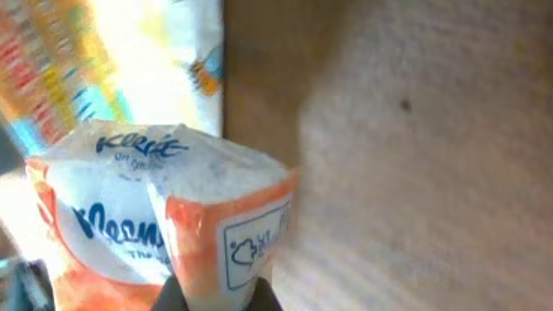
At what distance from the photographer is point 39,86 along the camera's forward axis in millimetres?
132

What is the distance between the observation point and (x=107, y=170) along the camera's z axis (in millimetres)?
95

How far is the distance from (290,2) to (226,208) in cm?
7.3

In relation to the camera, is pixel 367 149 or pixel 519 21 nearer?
pixel 519 21

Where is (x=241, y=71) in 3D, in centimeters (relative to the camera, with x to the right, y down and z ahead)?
(-1.2, -2.8, 15.8)

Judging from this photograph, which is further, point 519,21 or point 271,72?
point 271,72

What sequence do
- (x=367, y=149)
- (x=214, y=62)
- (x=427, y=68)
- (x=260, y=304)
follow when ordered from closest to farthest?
(x=260, y=304)
(x=427, y=68)
(x=367, y=149)
(x=214, y=62)

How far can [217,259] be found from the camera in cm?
7.9

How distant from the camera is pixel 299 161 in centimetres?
15.4

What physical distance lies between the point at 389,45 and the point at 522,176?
38 mm

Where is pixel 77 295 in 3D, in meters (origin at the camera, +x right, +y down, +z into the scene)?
(-0.047, 0.033, 0.112)

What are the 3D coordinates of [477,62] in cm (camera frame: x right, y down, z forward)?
(3.9, -1.9, 10.1)

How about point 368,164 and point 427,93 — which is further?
point 368,164

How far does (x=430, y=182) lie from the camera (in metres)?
0.122

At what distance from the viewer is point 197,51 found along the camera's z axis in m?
0.153

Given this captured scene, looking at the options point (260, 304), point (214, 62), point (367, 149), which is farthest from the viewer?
point (214, 62)

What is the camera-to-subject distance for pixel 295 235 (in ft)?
0.562

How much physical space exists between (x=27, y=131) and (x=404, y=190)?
10.4cm

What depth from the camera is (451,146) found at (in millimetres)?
113

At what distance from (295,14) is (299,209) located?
6.4cm

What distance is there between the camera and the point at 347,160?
0.454 feet

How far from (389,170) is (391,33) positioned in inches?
1.40
